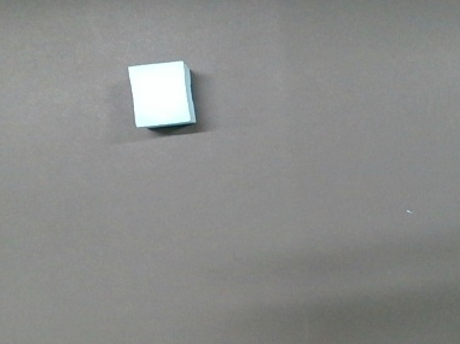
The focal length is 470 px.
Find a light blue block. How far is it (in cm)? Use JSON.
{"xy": [162, 92], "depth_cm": 48.8}
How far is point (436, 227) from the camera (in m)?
0.569
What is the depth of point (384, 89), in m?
0.540
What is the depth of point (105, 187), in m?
0.559
